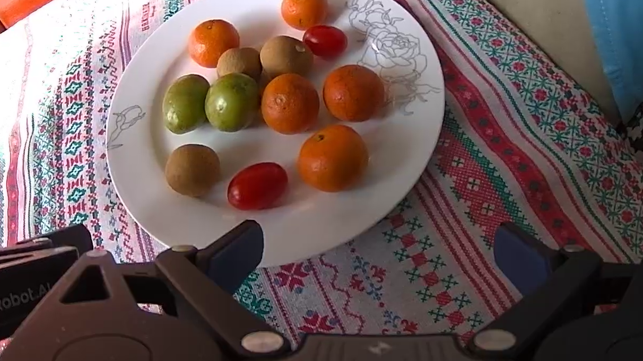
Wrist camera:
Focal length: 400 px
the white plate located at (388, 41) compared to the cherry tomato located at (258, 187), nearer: the cherry tomato
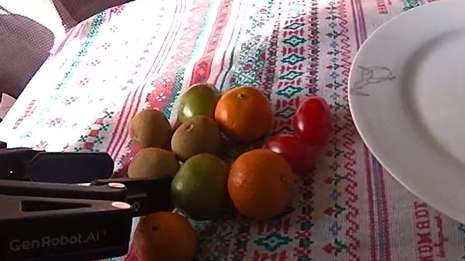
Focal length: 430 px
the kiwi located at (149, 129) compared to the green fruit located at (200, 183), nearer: the green fruit
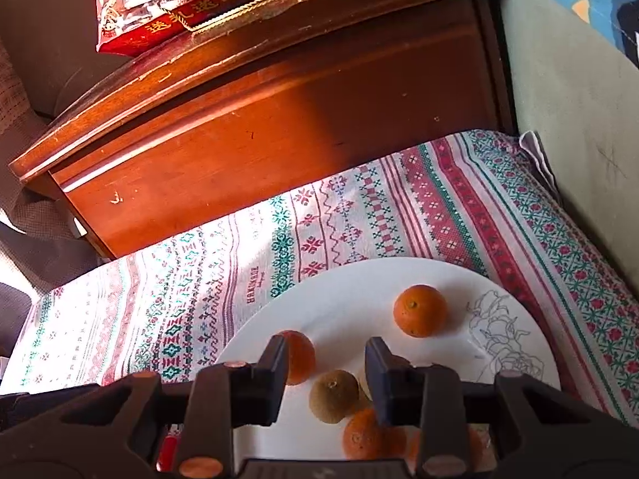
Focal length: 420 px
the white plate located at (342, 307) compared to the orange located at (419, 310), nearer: the orange
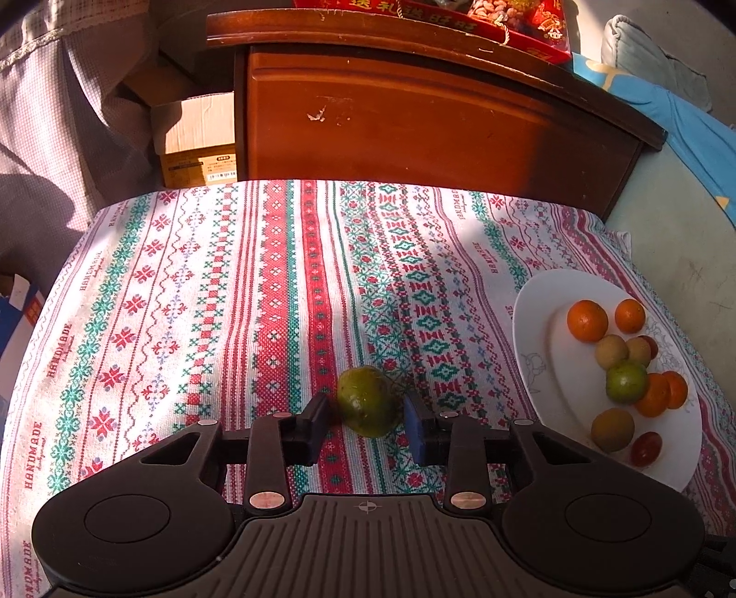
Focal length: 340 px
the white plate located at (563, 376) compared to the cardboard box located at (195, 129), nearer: the white plate
